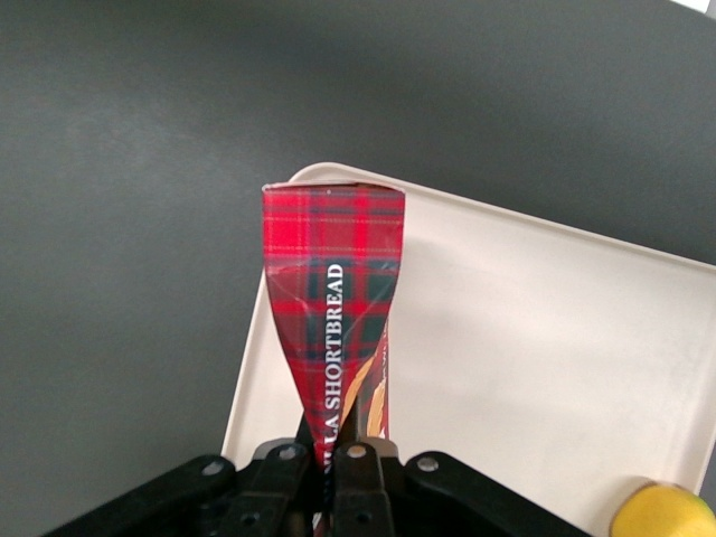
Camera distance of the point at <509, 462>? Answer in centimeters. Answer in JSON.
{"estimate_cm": 33.9}
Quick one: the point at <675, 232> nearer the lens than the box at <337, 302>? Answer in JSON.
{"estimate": false}
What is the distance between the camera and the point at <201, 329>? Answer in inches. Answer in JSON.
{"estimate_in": 12.1}
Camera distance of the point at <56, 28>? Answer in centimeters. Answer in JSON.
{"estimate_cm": 28.0}
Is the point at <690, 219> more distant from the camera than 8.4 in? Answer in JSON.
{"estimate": true}
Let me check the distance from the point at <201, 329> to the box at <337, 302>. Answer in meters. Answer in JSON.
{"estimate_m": 0.203}
